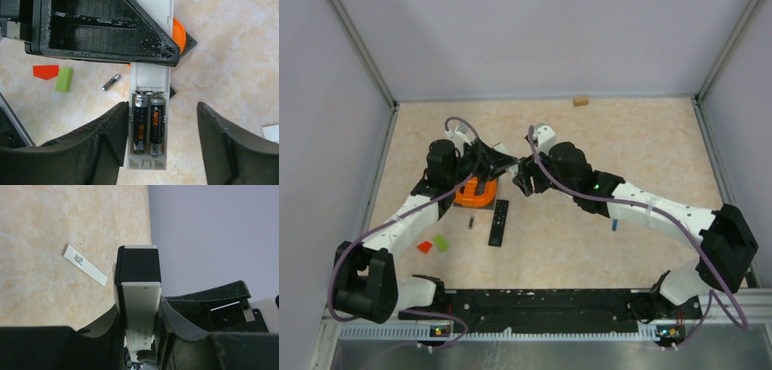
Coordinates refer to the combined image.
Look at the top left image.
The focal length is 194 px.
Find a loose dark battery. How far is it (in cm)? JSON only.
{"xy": [112, 82], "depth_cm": 38.0}
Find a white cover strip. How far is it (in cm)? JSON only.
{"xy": [274, 134], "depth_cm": 30.0}
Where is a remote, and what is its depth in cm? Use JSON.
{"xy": [150, 73], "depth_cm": 13.6}
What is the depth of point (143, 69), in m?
0.135
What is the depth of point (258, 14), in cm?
36.3
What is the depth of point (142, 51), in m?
0.126
